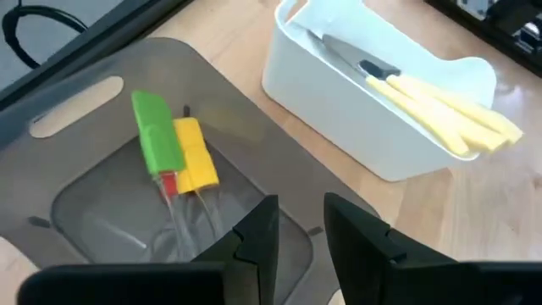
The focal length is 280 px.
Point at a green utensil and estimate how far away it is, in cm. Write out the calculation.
Location: (164, 159)
Edges: (140, 135), (172, 126)
Size in pixels = sqrt((172 - 140)^2 + (135 - 126)^2) = 33 px
True size ≈ 2.3 cm
Depth = focal length * true size / size in pixels = 280 * 2.3 / 33 = 19.5 cm
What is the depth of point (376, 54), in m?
0.309
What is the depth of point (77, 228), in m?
0.185
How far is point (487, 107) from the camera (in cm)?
23.6
